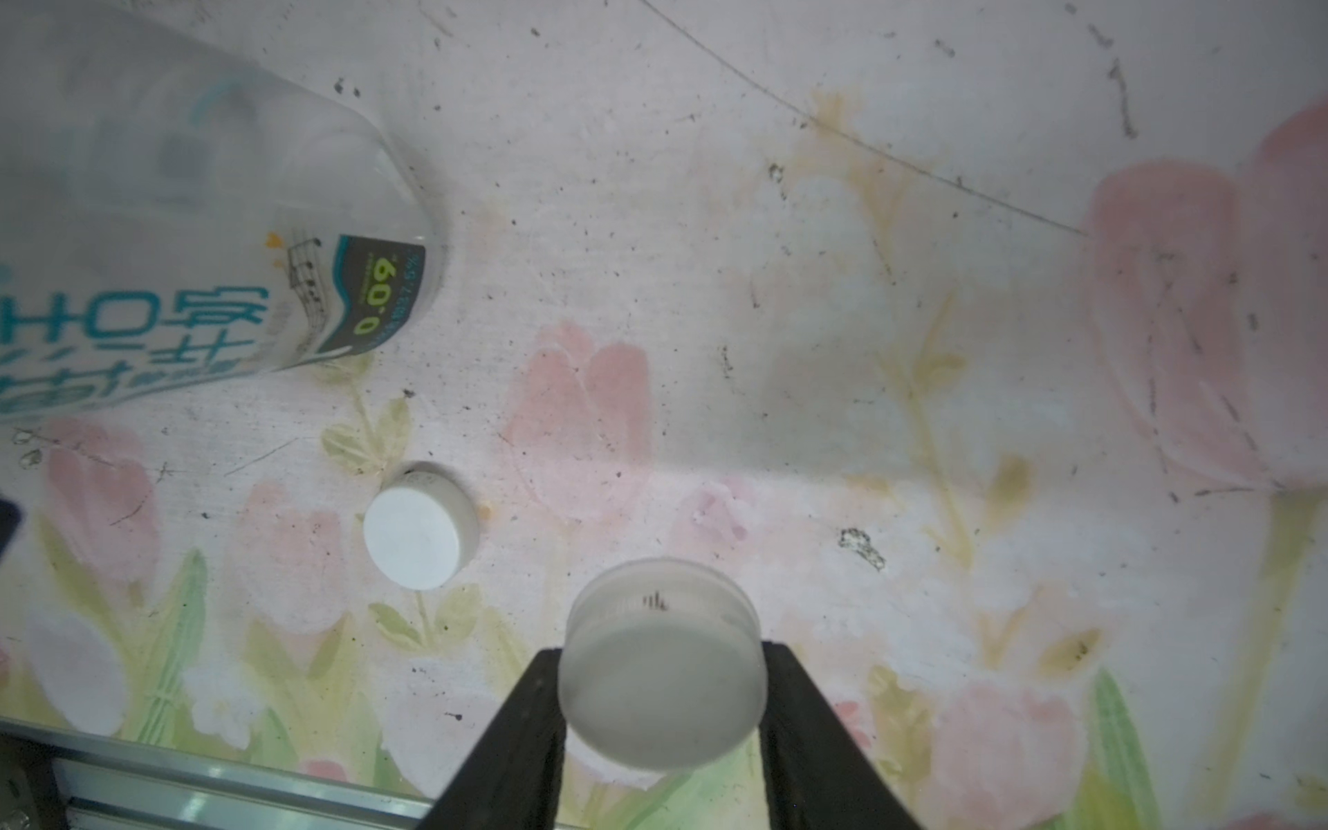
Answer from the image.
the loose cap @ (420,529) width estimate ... 4.3 cm.
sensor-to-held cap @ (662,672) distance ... 8.2 cm.
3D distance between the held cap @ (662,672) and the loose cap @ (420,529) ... 12.3 cm.
